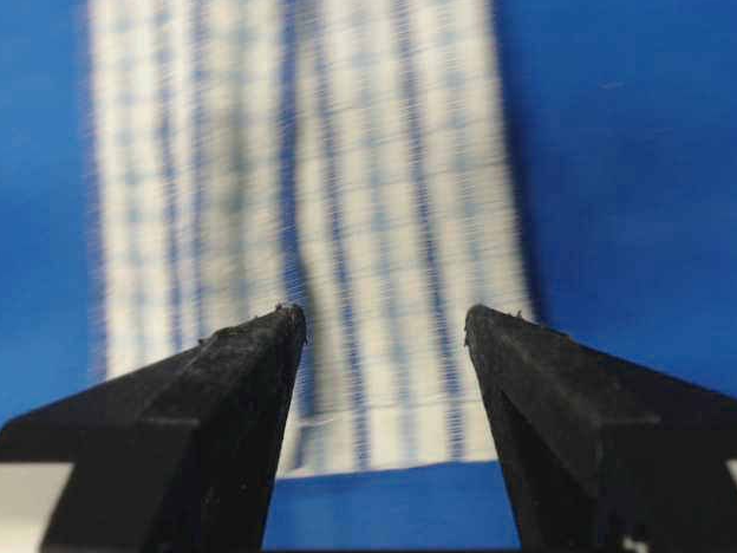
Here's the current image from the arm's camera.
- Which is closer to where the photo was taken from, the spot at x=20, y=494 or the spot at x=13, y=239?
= spot at x=20, y=494
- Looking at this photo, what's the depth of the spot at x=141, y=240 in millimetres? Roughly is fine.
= 240
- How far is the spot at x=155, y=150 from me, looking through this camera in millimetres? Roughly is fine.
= 242
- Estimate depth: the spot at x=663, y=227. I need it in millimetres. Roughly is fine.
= 217
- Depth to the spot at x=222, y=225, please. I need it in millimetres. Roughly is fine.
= 235
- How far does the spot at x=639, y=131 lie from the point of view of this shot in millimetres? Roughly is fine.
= 221
